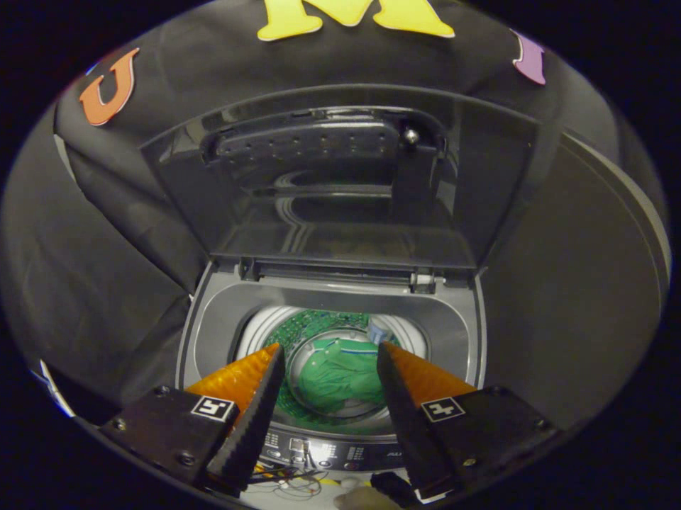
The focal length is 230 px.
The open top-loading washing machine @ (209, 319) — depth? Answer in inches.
9.3 inches
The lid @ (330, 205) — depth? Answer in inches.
7.3 inches
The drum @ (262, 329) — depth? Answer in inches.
11.2 inches
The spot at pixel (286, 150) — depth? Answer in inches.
5.7 inches
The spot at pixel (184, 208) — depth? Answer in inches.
7.8 inches
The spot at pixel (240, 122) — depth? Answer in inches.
4.9 inches
